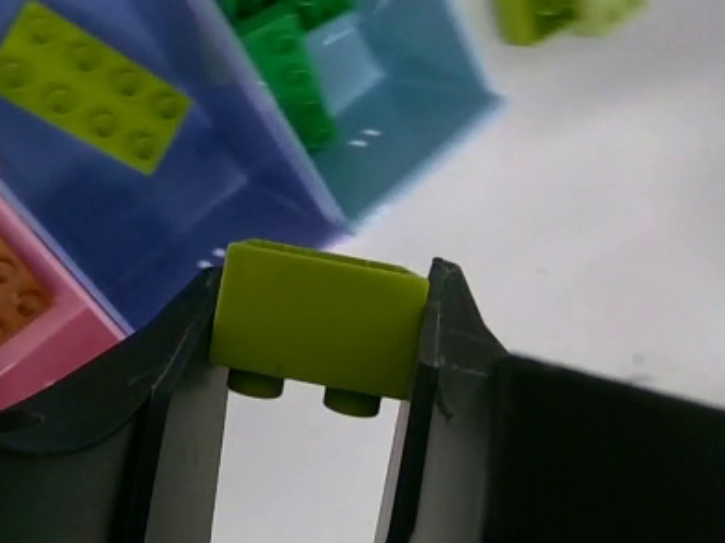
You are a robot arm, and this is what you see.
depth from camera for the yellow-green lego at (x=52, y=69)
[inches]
9.2 inches
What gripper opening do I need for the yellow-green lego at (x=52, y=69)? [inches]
1.2 inches
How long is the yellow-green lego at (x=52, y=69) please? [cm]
6.3 centimeters
